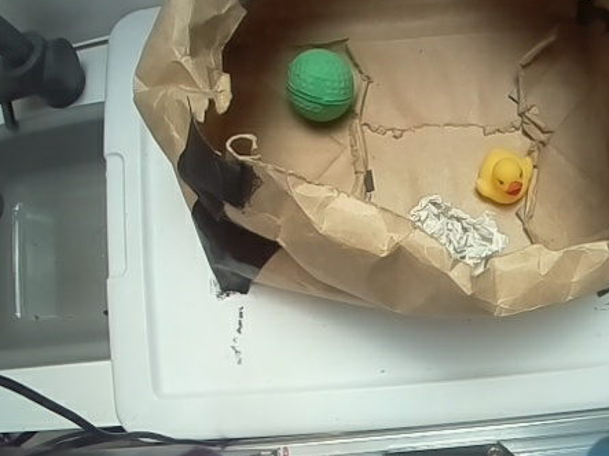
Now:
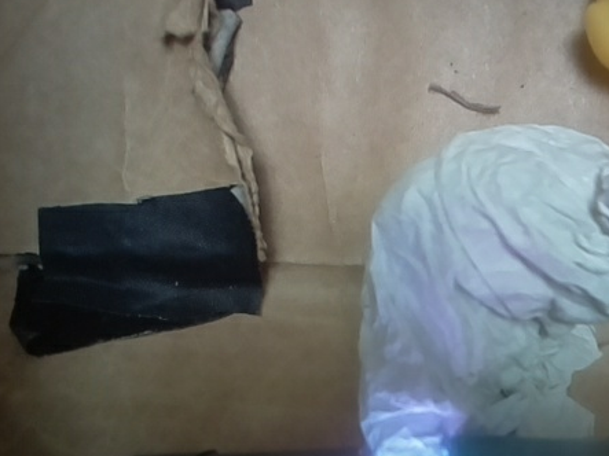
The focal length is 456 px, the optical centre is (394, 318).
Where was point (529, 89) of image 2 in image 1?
[463, 205]
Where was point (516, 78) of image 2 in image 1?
[458, 203]
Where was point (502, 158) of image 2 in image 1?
[454, 222]
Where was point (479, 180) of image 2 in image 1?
[448, 227]
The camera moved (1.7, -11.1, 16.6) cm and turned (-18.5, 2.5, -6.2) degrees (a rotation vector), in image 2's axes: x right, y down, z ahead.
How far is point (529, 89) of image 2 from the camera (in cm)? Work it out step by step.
Same point in image 1: (463, 205)
Lens distortion: small
Without the rotation = (463, 205) rotated by (18.5, -2.5, 6.2) degrees = (473, 39)
Shift in x = 473 - 529 = -56 px
Pixels from centre = 473 - 394 = 79 px
Depth = (focal length × move right - pixels from centre × move ahead) / shift = (456 × 1.7 - 79 × 16.6) / (-56) = (775.2 - 1311.4) / (-56) = -536.2 / (-56) = 9.6 cm
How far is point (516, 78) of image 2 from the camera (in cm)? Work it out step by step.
Same point in image 1: (458, 203)
Lens distortion: too large to triangulate
Depth by eye ≈ 8.9 cm
